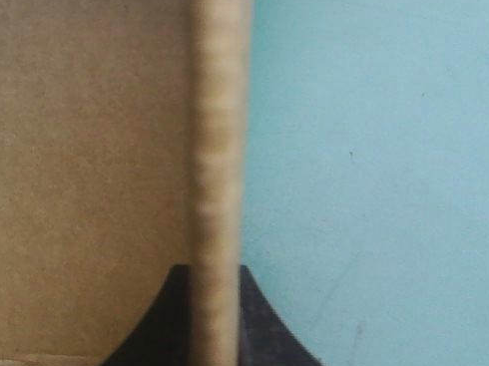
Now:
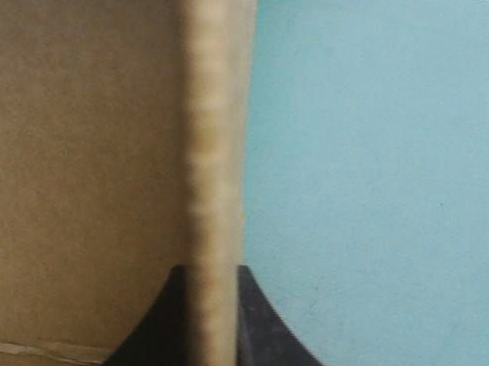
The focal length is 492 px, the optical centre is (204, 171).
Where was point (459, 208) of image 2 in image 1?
[359, 150]
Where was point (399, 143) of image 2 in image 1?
[311, 97]
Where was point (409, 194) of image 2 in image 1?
[317, 140]
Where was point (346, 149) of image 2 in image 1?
[265, 105]
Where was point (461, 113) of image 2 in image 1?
[367, 68]
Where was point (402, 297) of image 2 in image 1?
[305, 226]
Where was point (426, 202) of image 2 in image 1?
[331, 146]
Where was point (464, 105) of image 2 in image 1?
[370, 61]
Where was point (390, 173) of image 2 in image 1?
[302, 123]
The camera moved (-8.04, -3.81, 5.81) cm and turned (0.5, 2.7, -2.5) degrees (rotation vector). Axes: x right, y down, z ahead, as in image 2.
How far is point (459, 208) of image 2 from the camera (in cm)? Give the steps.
Match in image 1: (359, 150)
Lens distortion: small
Corrected for the turn = (359, 150) rotated by (-0.5, -2.7, 2.5) degrees = (334, 161)
Parallax in x = 334 - 459 = -125 px
Pixels from centre = 334 - 204 = 130 px
Depth = (focal length × move right - pixels from centre × move ahead) / parallax = (492 × (-8.04) - 130 × 5.81) / (-125) = (-3955.68 - 755.3) / (-125) = -4710.98 / (-125) = 37.7 cm
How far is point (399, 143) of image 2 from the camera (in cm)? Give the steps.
Match in image 1: (311, 97)
Lens distortion: small
Corrected for the turn = (311, 97) rotated by (-0.5, -2.7, 2.5) degrees = (290, 106)
Parallax in x = 290 - 399 = -109 px
Pixels from centre = 290 - 204 = 86 px
Depth = (focal length × move right - pixels from centre × move ahead) / parallax = (492 × (-8.04) - 86 × 5.81) / (-109) = (-3955.68 - 499.66) / (-109) = -4455.34 / (-109) = 40.9 cm
